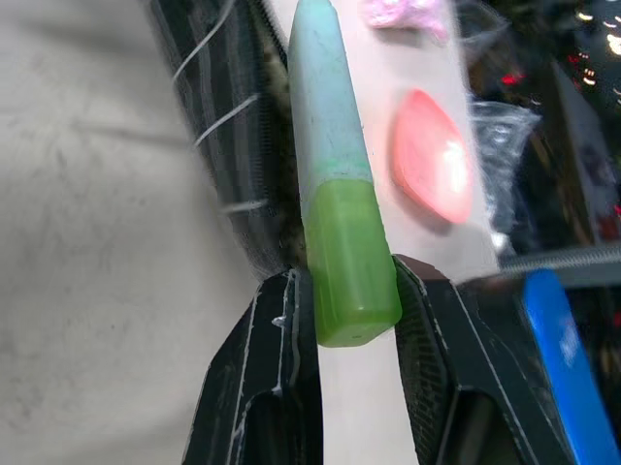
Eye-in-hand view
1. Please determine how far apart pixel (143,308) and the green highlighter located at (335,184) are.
16cm
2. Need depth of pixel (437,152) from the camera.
48cm
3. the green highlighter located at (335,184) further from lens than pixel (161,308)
no
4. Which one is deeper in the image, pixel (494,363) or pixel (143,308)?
pixel (143,308)
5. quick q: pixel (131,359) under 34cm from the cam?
yes
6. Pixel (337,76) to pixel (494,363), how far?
9cm
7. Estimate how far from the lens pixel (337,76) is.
12cm
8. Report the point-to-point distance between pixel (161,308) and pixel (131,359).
3cm
